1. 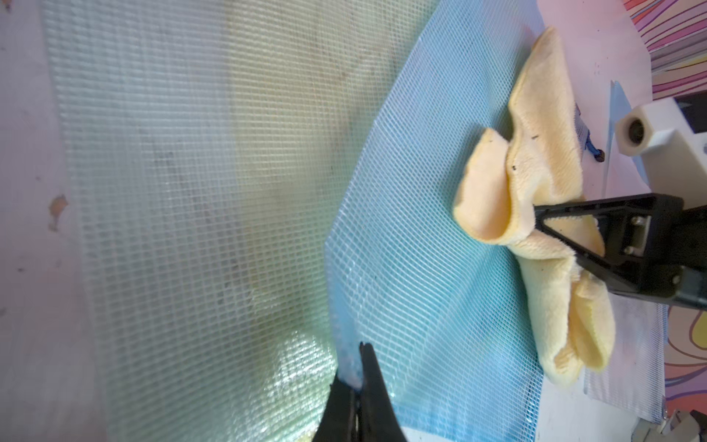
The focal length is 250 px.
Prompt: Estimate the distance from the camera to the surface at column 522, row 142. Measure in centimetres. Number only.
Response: 17.5

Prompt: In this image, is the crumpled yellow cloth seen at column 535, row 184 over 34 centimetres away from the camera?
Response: No.

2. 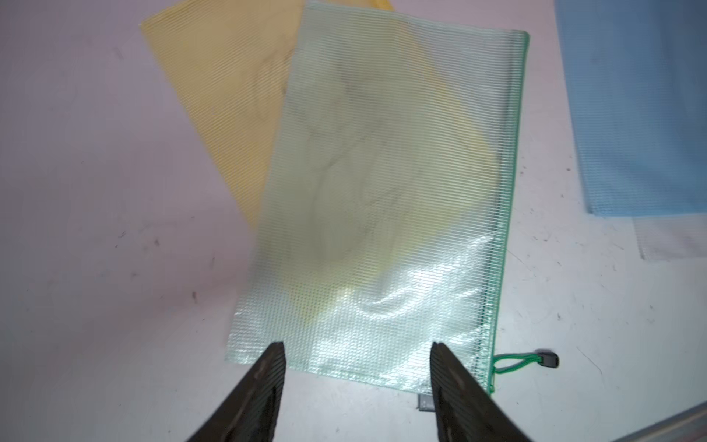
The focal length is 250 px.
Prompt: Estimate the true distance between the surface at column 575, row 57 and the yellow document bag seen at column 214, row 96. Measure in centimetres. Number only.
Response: 38.3

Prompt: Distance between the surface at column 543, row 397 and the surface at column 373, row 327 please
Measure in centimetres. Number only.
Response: 16.3

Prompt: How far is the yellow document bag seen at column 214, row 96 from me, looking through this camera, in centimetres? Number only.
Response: 25.8

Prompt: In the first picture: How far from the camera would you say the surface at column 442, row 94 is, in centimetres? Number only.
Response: 14.9

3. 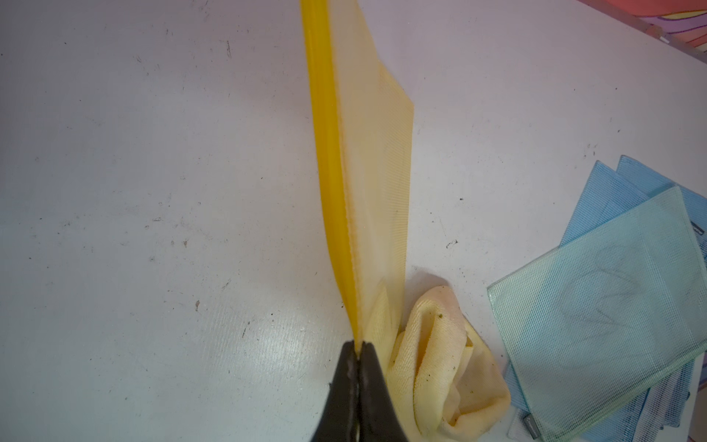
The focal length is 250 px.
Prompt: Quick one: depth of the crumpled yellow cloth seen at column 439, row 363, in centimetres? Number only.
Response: 26.5

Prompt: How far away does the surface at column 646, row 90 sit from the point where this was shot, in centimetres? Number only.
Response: 37.1

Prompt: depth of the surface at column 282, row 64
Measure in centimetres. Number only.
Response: 27.4

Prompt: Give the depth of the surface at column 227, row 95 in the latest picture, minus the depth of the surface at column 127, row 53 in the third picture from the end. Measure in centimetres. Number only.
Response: 17.7

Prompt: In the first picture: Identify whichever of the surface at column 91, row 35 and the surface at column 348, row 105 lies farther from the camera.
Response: surface at column 348, row 105

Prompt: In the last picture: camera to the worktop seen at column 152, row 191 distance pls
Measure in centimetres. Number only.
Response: 25.4

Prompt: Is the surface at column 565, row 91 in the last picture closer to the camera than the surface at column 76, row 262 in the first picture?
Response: No.

